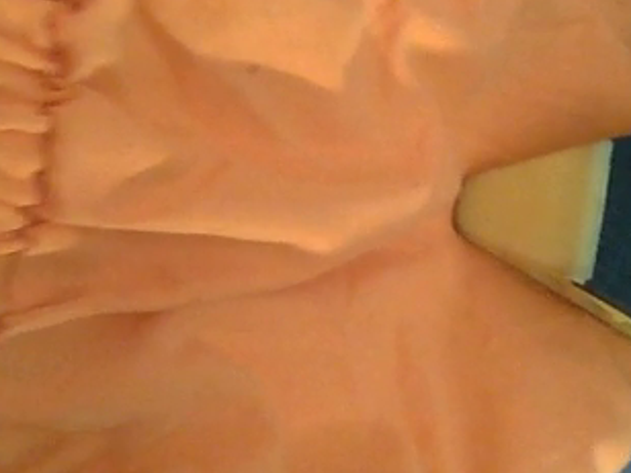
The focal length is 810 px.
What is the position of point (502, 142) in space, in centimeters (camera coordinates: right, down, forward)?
(4.5, -2.3, 20.3)

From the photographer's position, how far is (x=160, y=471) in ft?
0.414

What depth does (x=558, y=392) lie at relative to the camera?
0.195 m

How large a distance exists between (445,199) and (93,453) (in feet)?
0.350

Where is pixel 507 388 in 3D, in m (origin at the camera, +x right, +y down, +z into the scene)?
(0.043, 0.035, 0.188)

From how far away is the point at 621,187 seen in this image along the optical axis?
0.196m

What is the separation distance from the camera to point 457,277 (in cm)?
19.2

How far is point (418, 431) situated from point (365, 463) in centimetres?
1.9

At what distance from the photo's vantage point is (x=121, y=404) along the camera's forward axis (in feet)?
0.407

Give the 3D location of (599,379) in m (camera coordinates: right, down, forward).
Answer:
(0.068, 0.035, 0.203)

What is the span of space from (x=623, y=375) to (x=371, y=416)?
0.261 feet

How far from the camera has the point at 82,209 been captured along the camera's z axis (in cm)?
12.3

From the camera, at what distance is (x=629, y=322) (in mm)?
197

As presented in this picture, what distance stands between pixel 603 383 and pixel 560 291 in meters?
0.025

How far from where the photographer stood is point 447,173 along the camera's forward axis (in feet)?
0.640

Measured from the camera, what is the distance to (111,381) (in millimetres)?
124
